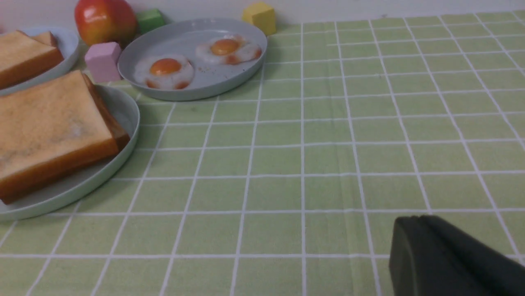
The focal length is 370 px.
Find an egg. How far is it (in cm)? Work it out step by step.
Position in the image: (228, 49)
Opposite edges: (195, 51), (260, 48)
Size in the image = √((260 - 195)² + (51 - 48)²) = 65 px
Real size ≈ 9.1 cm
Depth = focal length · real size / size in the image = 370 · 9.1 / 65 = 51.8 cm
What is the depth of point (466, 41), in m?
0.478
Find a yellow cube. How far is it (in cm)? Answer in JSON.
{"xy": [259, 12], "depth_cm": 51.6}
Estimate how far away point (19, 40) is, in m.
0.500
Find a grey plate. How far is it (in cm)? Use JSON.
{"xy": [177, 37], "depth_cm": 54.4}
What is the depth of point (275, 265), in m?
0.266
